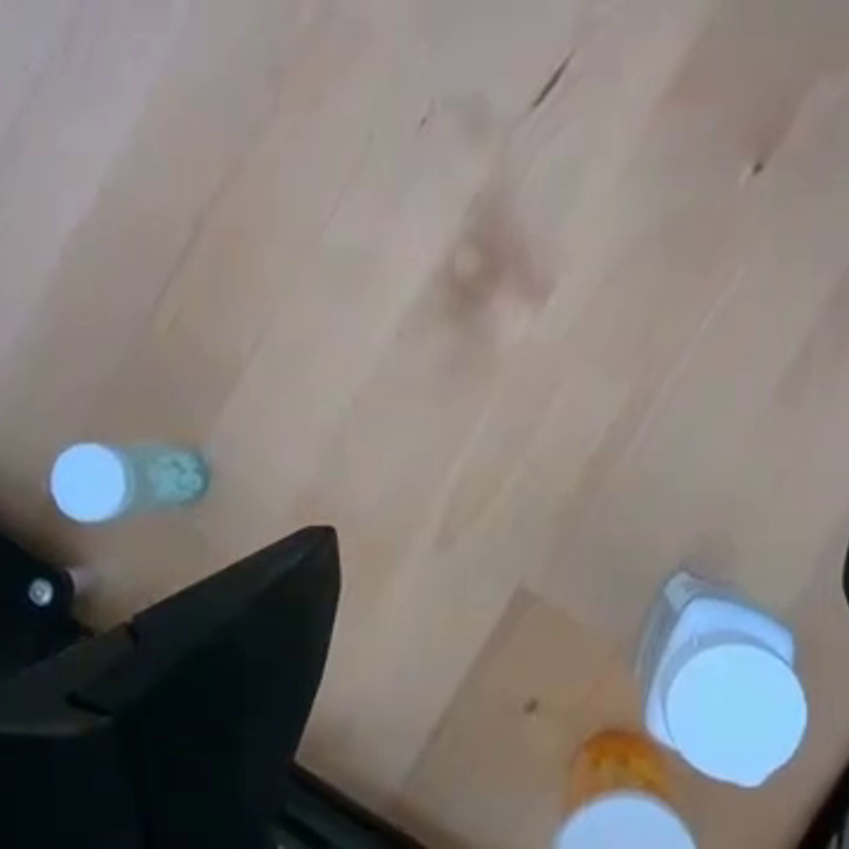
**Question:** Which way, right or left, would the white cap at column 88, row 482 travel in the picture if someone kicked it straight at the white bottle at column 727, row 706?
**Answer:** right

**Question:** Sweeping the white cap at column 88, row 482 away from the white bottle at column 727, row 706 means moving it which way in the image, right or left?
**Answer:** left

